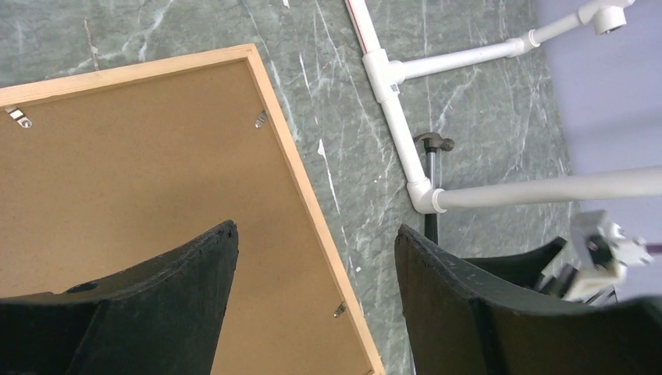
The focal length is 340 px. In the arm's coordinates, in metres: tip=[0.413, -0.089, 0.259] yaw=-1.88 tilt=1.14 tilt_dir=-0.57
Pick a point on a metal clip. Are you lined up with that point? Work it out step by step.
Metal clip: at (23, 120)
Where the gripper would land if it went straight down: (215, 241)
Gap right in the picture ≈ -0.169 m
Gap up in the picture ≈ 0.099 m
Picture right, in the arm's axes = (cos(yaw), sin(yaw)) = (cos(-1.88), sin(-1.88)) = (-0.304, -0.953)
Picture up, in the arm's axes = (-sin(yaw), cos(yaw)) = (0.953, -0.304)
Move = gap right × picture right + gap up × picture up = -0.169 × (-0.304, -0.953) + 0.099 × (0.953, -0.304) = (0.146, 0.131) m
Target = tip + move = (0.413, -0.089) + (0.146, 0.131) = (0.559, 0.042) m
Length of the move = √(0.146² + 0.131²) = 0.196 m
Lined up (within 0.02 m)? 0.196 ≥ 0.02, so no
